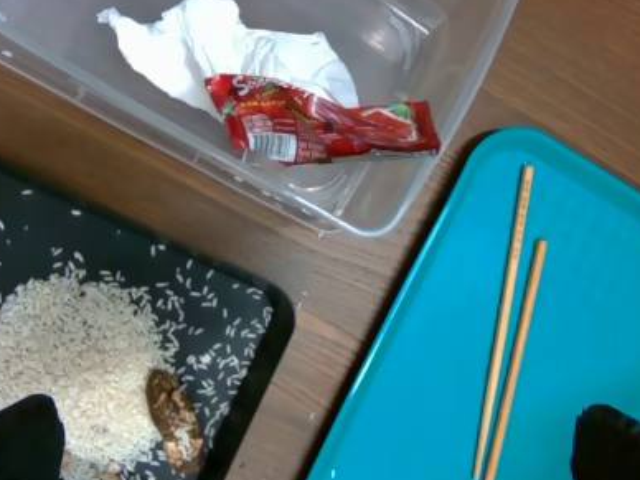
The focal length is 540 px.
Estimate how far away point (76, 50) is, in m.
0.35
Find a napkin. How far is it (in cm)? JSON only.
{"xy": [203, 45], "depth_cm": 31.9}
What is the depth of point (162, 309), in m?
0.36
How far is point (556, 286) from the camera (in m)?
0.42
